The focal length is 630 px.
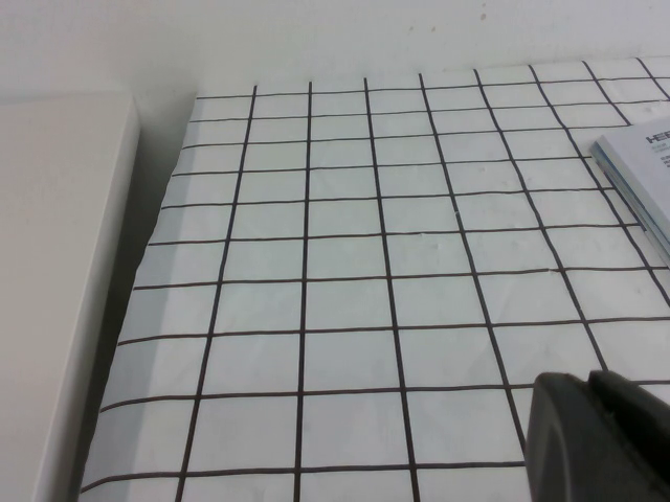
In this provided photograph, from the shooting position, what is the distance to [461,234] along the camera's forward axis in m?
0.410

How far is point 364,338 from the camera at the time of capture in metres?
0.343

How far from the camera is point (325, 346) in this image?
34.0 cm

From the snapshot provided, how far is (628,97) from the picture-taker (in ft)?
1.769

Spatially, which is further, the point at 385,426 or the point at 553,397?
the point at 385,426

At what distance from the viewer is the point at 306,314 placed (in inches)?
14.16

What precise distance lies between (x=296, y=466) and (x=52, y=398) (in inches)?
5.13

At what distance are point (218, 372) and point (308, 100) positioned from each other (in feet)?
1.006

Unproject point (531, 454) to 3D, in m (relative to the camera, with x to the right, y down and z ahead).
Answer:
(0.036, 0.035, 0.113)

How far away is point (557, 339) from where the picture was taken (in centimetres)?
33.7

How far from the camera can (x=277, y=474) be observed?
0.284m

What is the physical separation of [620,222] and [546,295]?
0.092 metres

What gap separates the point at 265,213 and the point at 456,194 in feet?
0.442

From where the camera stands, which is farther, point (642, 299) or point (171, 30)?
point (171, 30)

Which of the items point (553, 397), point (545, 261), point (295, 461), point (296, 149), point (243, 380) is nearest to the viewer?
point (553, 397)

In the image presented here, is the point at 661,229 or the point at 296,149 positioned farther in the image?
the point at 296,149

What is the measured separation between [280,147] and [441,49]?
181 mm

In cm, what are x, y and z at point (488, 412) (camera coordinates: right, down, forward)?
(7.5, 7.3, 30.4)

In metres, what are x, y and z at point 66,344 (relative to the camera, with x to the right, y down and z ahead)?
(-0.145, 0.047, 0.348)

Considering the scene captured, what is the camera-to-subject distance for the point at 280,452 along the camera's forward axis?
0.959ft

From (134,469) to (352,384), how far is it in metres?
0.109

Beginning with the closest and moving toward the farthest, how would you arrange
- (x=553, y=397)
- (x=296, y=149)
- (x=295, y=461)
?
1. (x=553, y=397)
2. (x=295, y=461)
3. (x=296, y=149)

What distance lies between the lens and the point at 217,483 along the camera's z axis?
281 mm
